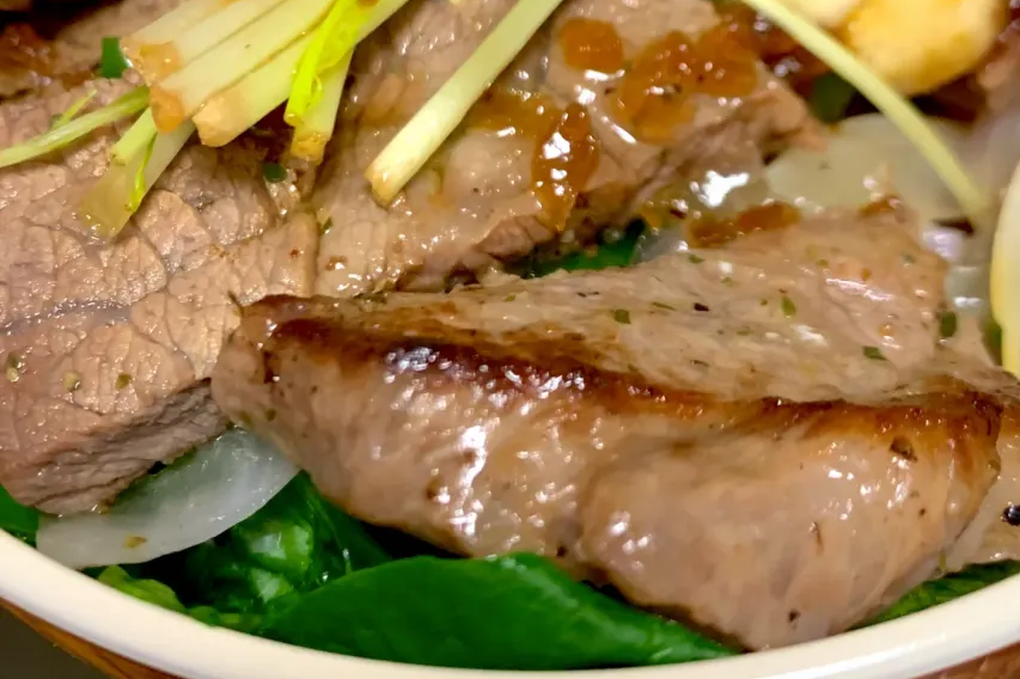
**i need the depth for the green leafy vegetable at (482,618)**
5.3 inches

